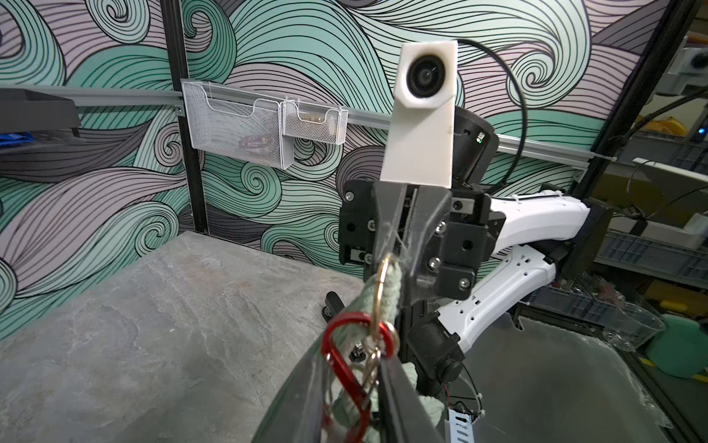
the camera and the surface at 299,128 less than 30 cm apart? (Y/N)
N
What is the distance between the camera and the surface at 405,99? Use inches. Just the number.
5.8
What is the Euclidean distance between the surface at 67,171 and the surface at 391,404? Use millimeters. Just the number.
754
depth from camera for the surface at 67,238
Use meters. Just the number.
0.532
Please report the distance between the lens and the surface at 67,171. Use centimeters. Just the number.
50.9
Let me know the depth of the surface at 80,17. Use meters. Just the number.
0.474
